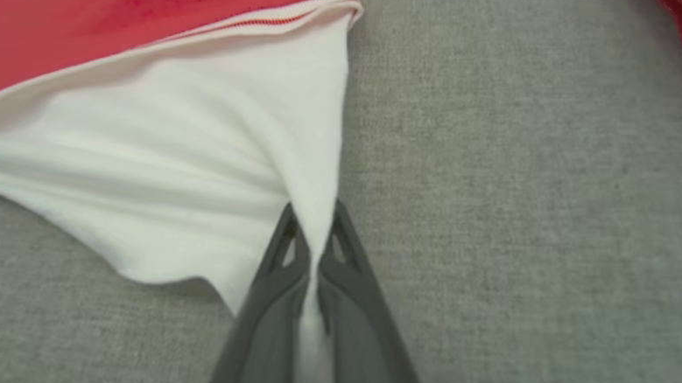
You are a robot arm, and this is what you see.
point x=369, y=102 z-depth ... 140 millimeters
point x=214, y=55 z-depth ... 144 millimeters
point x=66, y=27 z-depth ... 165 millimeters
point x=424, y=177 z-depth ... 124 millimeters
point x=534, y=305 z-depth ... 105 millimeters
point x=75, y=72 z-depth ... 138 millimeters
